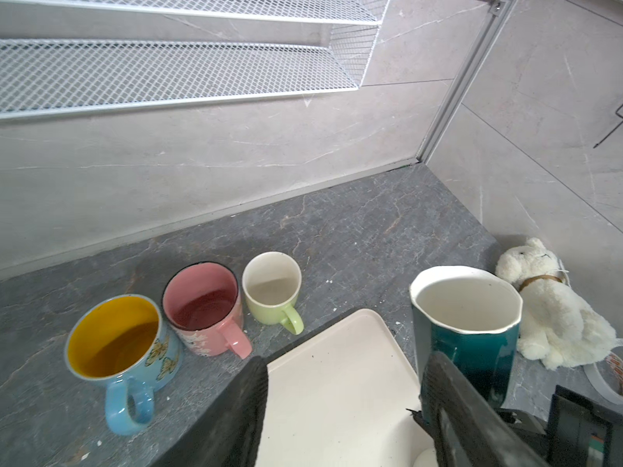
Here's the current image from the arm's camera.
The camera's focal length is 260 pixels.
the blue butterfly mug len (mm): 128
